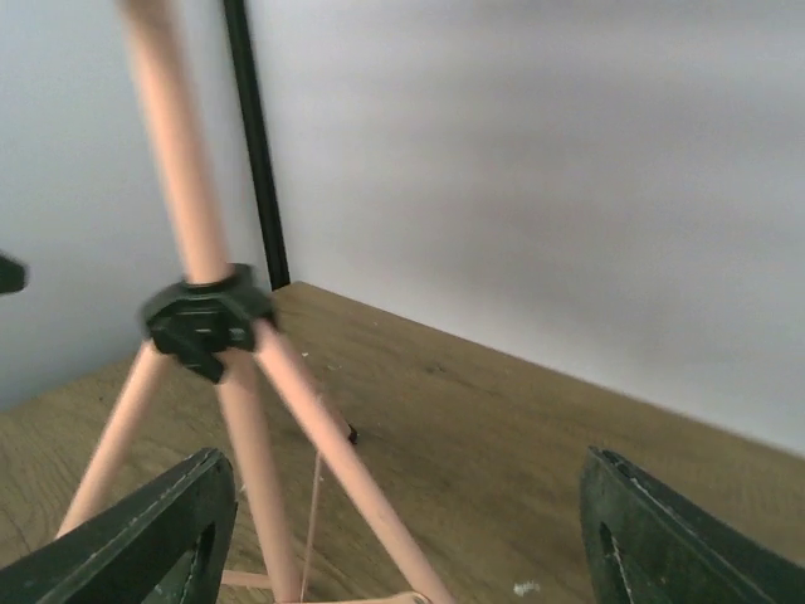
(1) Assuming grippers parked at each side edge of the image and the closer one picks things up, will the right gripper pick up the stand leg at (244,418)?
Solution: no
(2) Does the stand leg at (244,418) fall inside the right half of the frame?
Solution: no
